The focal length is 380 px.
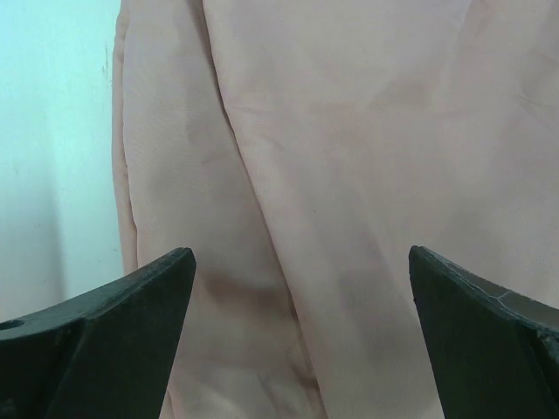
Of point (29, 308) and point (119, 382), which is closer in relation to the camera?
point (119, 382)

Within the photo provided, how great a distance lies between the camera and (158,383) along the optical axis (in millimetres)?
116

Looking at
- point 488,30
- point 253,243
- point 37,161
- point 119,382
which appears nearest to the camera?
point 119,382

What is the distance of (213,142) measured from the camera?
0.629 ft

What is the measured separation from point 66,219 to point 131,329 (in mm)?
116

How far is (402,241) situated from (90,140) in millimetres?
171

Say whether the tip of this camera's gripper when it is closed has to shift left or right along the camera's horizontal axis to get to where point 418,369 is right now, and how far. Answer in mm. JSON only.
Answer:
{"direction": "right", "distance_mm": 51}

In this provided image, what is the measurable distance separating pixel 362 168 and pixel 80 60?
174mm

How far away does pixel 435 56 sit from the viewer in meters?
0.212

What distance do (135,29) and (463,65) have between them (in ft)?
0.614

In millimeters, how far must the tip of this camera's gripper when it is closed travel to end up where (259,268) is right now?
28

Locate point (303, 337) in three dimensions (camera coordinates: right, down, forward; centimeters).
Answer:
(1.1, 5.5, 16.3)

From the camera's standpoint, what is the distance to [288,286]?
167mm

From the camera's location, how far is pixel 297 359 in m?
0.160

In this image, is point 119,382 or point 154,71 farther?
point 154,71

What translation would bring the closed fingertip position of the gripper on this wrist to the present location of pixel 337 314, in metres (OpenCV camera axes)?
(0.017, 0.028, 0.011)

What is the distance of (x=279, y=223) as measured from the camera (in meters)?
0.175

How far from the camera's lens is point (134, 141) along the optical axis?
0.189 metres

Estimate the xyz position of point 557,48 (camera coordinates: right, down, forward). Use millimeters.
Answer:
(173, -101, 223)

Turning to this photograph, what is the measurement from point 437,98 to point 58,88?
0.212 meters

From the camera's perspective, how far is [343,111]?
0.650 feet

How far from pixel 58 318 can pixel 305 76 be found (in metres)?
0.163

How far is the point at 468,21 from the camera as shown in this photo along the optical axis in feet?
0.727

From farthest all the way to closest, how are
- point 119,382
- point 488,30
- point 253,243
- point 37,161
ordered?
point 488,30 → point 37,161 → point 253,243 → point 119,382

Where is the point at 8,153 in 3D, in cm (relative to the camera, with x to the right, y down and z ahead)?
(-13.8, -2.9, 20.1)

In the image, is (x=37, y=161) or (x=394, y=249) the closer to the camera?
(x=394, y=249)

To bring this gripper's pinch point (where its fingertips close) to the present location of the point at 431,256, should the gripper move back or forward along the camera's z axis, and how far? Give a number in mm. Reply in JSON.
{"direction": "back", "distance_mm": 21}
